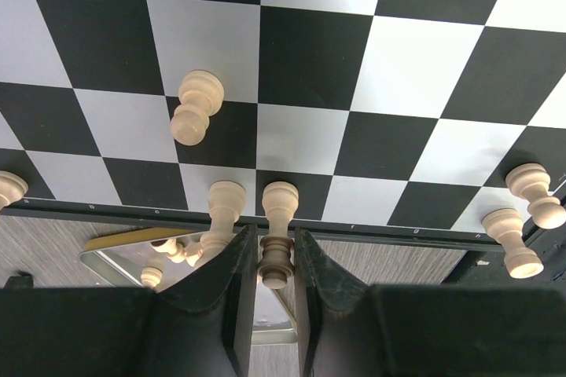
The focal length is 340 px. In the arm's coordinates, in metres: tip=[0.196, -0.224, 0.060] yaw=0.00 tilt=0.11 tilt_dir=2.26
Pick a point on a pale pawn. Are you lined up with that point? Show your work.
Pale pawn: at (503, 221)
Where the gripper would land: (273, 222)
Error right in the picture ≈ 0.113 m
Error up in the picture ≈ -0.011 m
Picture right, in the arm's axes = (cos(yaw), sin(yaw)) = (cos(0.00), sin(0.00)) = (1.000, 0.000)
Picture up, in the arm's axes = (-sin(yaw), cos(yaw)) = (0.000, 1.000)
Move = error right × picture right + error up × picture up = 0.113 × (1.000, 0.000) + (-0.011) × (0.000, 1.000) = (0.113, -0.011) m
New position = tip + move = (0.196, -0.224) + (0.113, -0.011) = (0.309, -0.235) m
Distance to move = √(0.113² + (-0.011)²) = 0.114 m
Lined up (within 0.02 m)? 0.114 ≥ 0.02, so no
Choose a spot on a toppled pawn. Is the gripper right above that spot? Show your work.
Toppled pawn: at (5, 186)
Where the gripper would land: (273, 222)
Error right in the picture ≈ -0.131 m
Error up in the picture ≈ 0.003 m
Picture right, in the arm's axes = (cos(yaw), sin(yaw)) = (cos(0.00), sin(0.00)) = (1.000, 0.000)
Picture up, in the arm's axes = (-sin(yaw), cos(yaw)) = (0.000, 1.000)
Move = error right × picture right + error up × picture up = -0.131 × (1.000, 0.000) + 0.003 × (0.000, 1.000) = (-0.131, 0.003) m
New position = tip + move = (0.196, -0.224) + (-0.131, 0.003) = (0.065, -0.221) m
Distance to move = √((-0.131)² + 0.003²) = 0.131 m
Lined up (within 0.02 m)? 0.131 ≥ 0.02, so no
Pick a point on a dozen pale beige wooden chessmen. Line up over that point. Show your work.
Dozen pale beige wooden chessmen: at (200, 89)
Where the gripper would land: (273, 222)
Error right in the picture ≈ -0.026 m
Error up in the picture ≈ 0.059 m
Picture right, in the arm's axes = (cos(yaw), sin(yaw)) = (cos(0.00), sin(0.00)) = (1.000, 0.000)
Picture up, in the arm's axes = (-sin(yaw), cos(yaw)) = (0.000, 1.000)
Move = error right × picture right + error up × picture up = -0.026 × (1.000, 0.000) + 0.059 × (0.000, 1.000) = (-0.026, 0.059) m
New position = tip + move = (0.196, -0.224) + (-0.026, 0.059) = (0.170, -0.165) m
Distance to move = √((-0.026)² + 0.059²) = 0.064 m
Already lined up (within 0.02 m)? 0.064 ≥ 0.02, so no
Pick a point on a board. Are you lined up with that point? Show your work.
Board: at (396, 97)
Where the gripper would land: (273, 222)
Error right in the picture ≈ 0.045 m
Error up in the picture ≈ 0.053 m
Picture right, in the arm's axes = (cos(yaw), sin(yaw)) = (cos(0.00), sin(0.00)) = (1.000, 0.000)
Picture up, in the arm's axes = (-sin(yaw), cos(yaw)) = (0.000, 1.000)
Move = error right × picture right + error up × picture up = 0.045 × (1.000, 0.000) + 0.053 × (0.000, 1.000) = (0.045, 0.053) m
New position = tip + move = (0.196, -0.224) + (0.045, 0.053) = (0.241, -0.171) m
Distance to move = √(0.045² + 0.053²) = 0.070 m
Lined up (within 0.02 m)? 0.070 ≥ 0.02, so no
